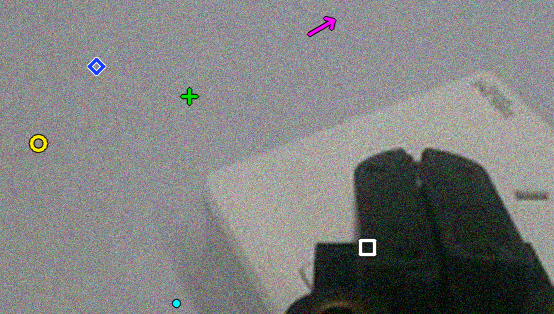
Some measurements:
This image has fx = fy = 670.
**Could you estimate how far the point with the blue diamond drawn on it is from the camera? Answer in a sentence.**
The point with the blue diamond drawn on it is at a depth of 0.224 meters.

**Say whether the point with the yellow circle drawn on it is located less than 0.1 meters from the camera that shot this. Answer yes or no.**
No.

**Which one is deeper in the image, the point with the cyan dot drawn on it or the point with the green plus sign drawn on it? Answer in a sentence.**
Comparing the point with the cyan dot drawn on it and the point with the green plus sign drawn on it, the more distant object is the point with the green plus sign drawn on it.

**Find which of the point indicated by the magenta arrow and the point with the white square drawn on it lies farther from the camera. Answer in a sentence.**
For the point indicated by the magenta arrow versus the point with the white square drawn on it, the deeper object is the point indicated by the magenta arrow.

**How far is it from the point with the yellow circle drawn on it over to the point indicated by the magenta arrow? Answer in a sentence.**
The direct distance between the point with the yellow circle drawn on it and the point indicated by the magenta arrow works out to 0.107 meters.

